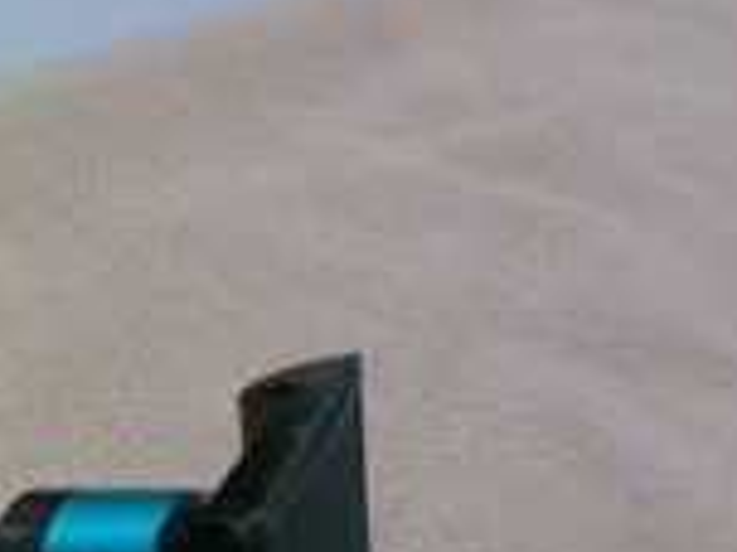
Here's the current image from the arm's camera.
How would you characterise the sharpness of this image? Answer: Blurry and low in detail.
Pick the farther one: the surface at x=293, y=273 or the surface at x=560, y=515. Answer: the surface at x=293, y=273
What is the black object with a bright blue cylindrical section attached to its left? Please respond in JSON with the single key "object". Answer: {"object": "robot gripper"}
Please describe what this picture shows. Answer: A black gripper part with a bright blue section appears in front of a wrinkled, beige, fabric-like surface, with a pale bluish area in the upper left corner.
